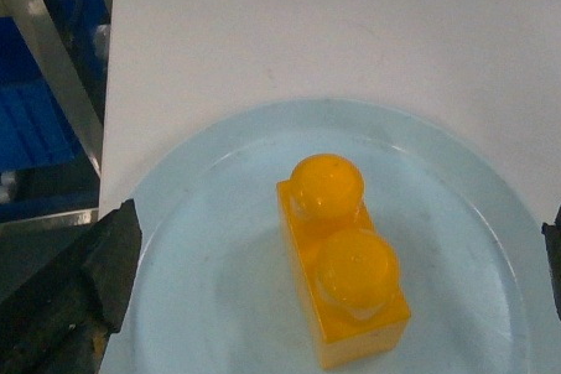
Q: In the left-right direction, how far is the shallow round pale blue plate from the fingers? Measure in mm.
A: That's 39 millimetres to the left.
Q: how far left-right is the yellow block @ (x=346, y=268) relative to the hand
Measure in mm.
A: Estimate: 7 millimetres to the right.
Q: How far ahead of the fingertips is the shallow round pale blue plate, measured along the gripper's pointing direction? Measure in mm.
A: About 49 millimetres.
Q: Determine the axial distance between the fingertips and the yellow block @ (x=346, y=268). Measure in mm.
A: Close to 32 millimetres.
